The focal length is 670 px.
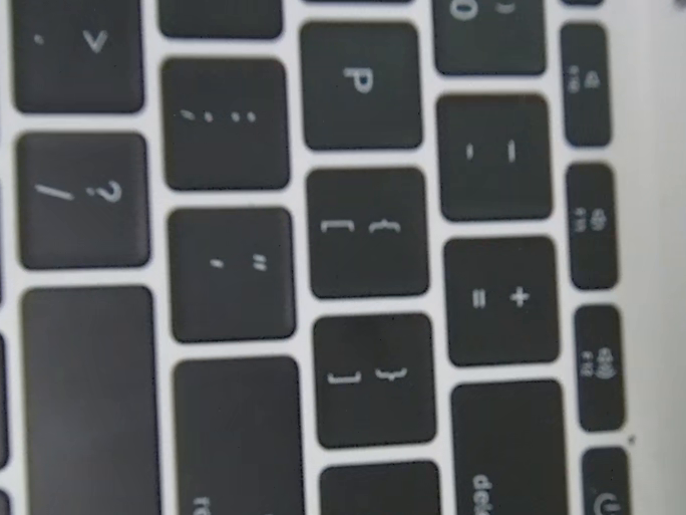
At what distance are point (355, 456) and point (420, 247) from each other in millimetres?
28

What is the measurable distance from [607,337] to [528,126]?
0.099 ft

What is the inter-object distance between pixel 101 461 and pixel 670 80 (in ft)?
0.308

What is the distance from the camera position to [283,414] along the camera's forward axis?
0.089 meters

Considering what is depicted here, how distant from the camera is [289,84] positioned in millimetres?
98

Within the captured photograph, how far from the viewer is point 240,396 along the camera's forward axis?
90 millimetres

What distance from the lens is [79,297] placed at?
0.091m

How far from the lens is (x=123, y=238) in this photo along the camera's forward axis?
0.304ft

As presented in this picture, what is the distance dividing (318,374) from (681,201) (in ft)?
0.189

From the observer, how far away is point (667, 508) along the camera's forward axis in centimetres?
8.9

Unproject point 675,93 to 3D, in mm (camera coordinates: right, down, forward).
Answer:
(49, -22, 100)

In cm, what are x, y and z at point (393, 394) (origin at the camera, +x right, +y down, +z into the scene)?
(0.7, 1.8, 9.1)

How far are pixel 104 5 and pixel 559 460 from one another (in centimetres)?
8.4

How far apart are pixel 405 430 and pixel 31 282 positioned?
2.05 inches

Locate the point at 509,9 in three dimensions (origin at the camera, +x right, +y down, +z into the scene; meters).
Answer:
(0.024, -0.032, 0.101)

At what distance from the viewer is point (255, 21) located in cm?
9.9

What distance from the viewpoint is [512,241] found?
0.312 ft

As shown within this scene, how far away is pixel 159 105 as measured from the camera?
9.6 cm
